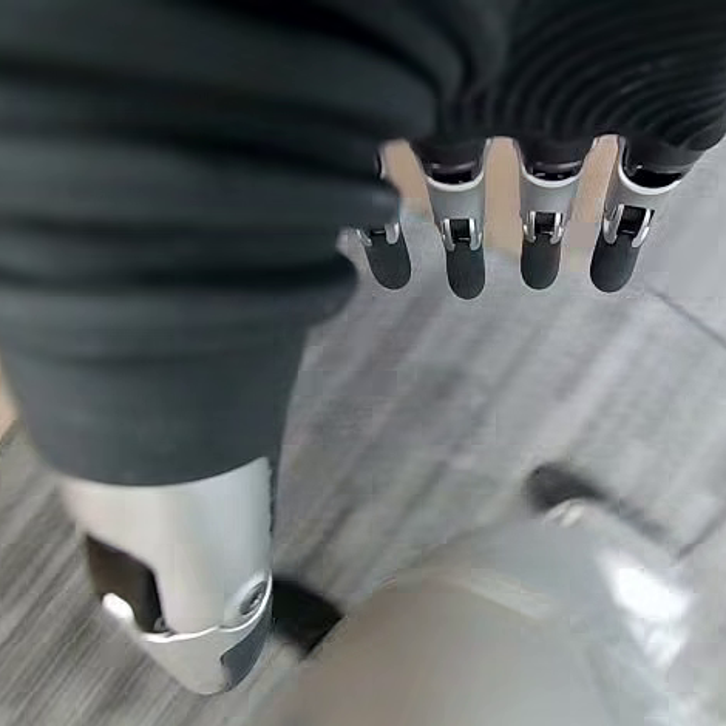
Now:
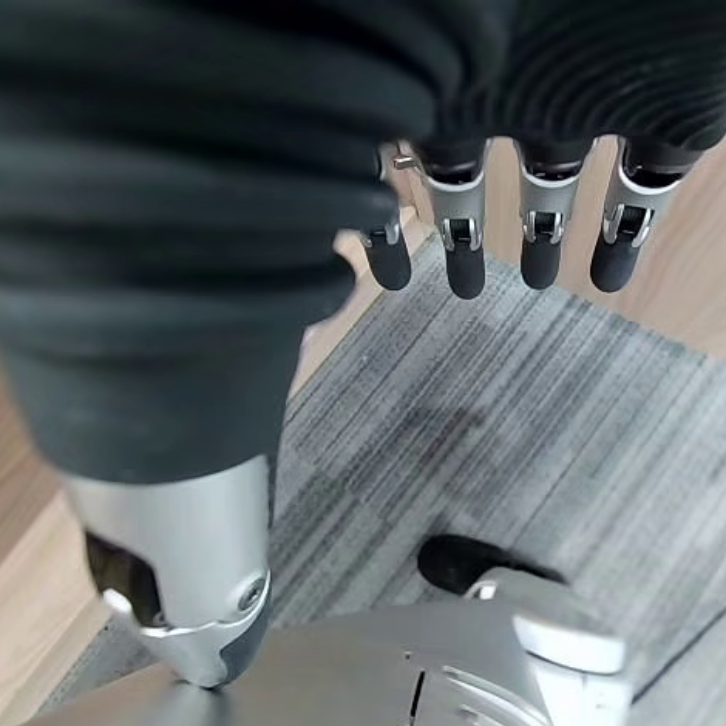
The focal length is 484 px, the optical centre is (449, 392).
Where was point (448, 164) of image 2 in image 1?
on the gripper
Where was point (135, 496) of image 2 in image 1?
on the gripper
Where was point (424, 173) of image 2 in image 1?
on the gripper
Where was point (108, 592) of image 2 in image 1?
on the gripper
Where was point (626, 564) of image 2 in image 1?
[479, 475]
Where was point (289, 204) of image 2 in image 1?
on the gripper
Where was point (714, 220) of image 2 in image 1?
hidden
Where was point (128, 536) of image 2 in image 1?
on the gripper
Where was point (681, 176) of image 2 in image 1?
on the gripper
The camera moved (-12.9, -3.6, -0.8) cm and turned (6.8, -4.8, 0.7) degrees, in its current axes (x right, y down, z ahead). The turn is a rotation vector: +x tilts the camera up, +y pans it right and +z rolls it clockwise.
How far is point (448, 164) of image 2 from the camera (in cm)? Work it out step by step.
Match in image 1: it moves with the camera, so can't triangulate
Estimated depth ≈ 13.6 cm
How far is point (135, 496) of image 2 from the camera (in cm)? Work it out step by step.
Match in image 1: it moves with the camera, so can't triangulate
Estimated depth ≈ 6.0 cm
